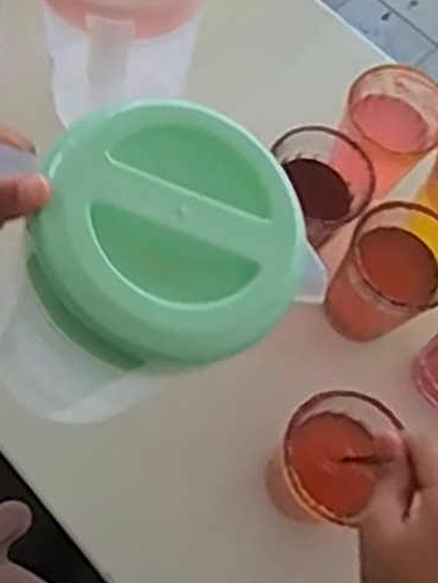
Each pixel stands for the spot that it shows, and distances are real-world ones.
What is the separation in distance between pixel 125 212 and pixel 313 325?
35.1 centimetres

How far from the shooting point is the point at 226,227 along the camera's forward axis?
38.1cm

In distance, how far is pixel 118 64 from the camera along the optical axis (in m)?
0.556

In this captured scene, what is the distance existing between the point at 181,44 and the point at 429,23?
1224 millimetres

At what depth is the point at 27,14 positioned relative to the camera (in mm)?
803

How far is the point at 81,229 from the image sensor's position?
35.7 cm

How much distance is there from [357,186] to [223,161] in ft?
0.902

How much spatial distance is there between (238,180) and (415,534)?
20.0cm

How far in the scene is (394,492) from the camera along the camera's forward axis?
0.481 metres

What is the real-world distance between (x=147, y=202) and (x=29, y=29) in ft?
1.696

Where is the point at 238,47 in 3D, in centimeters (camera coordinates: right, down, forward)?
(2.0, -24.8, 83.1)

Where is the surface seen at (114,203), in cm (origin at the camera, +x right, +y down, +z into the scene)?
(-4.6, -3.9, 36.4)

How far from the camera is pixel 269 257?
0.382 meters

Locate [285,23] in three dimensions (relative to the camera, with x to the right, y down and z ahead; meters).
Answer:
(0.067, -0.267, 0.816)

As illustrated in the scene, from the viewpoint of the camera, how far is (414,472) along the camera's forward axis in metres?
0.485

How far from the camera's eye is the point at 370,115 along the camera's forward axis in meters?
0.673

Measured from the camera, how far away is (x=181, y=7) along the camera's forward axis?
548 mm

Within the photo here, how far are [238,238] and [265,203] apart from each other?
0.023 metres
